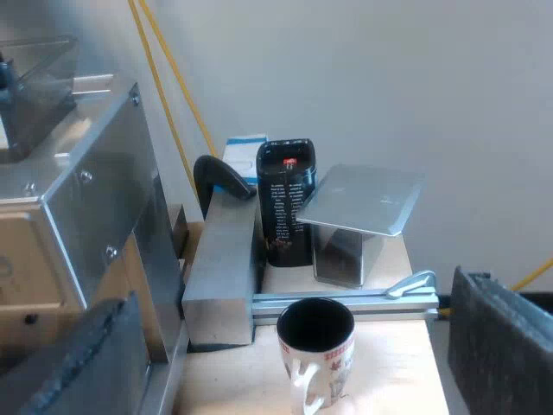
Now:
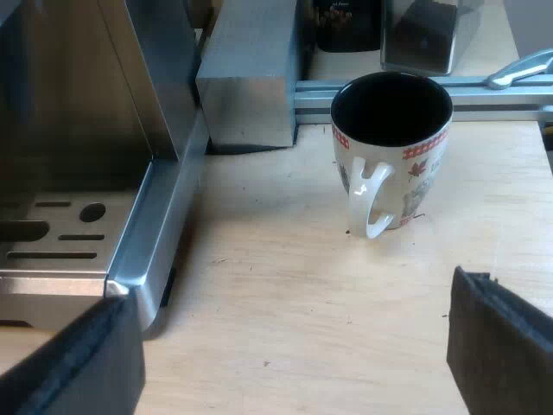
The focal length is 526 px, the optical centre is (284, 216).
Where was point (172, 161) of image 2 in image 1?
[164, 363]
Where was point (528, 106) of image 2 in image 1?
[417, 310]
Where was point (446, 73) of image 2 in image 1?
[360, 285]
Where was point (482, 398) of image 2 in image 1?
on the gripper
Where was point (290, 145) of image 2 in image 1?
[250, 343]
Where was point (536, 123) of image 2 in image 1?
[423, 321]
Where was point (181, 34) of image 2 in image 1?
[173, 272]
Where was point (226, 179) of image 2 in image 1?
[202, 372]
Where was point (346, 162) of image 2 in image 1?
[288, 361]
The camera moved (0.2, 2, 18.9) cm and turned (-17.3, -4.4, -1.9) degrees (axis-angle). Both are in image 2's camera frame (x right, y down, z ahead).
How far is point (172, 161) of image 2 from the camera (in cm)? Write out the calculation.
Match in image 1: (164, 363)
Lens distortion: small
Without the rotation = (164, 363) rotated by (17.3, 4.4, 1.9) degrees = (208, 196)
Parallax in x = 208 - 172 = 36 px
Pixels from centre = 208 - 284 = -76 px
Depth = (focal length * move right - pixels from centre * move ahead) / parallax = (526 * 0.2 - (-76) * 18.9) / 36 = (105.2 - (-1436.4)) / 36 = 1541.6 / 36 = 42.8 cm
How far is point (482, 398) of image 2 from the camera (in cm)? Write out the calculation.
Match in image 1: it moves with the camera, so can't triangulate
Estimated depth: about 9.5 cm
